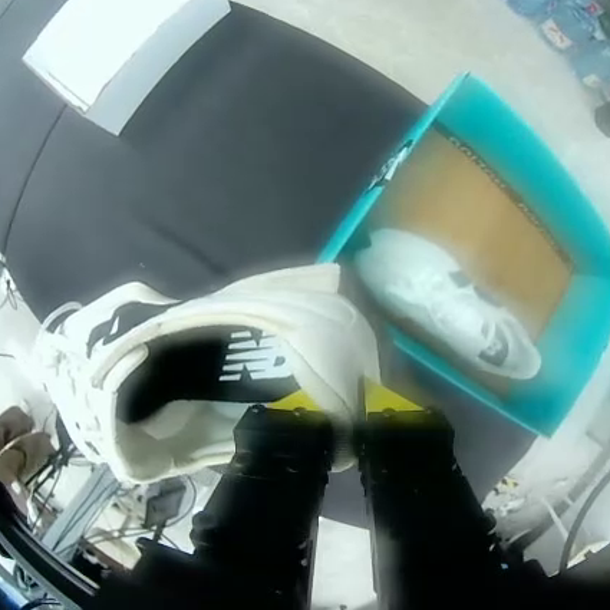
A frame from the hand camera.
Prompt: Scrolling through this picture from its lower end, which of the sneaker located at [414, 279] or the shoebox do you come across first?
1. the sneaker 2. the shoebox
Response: 1

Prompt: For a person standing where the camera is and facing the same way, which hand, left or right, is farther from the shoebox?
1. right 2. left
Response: 2

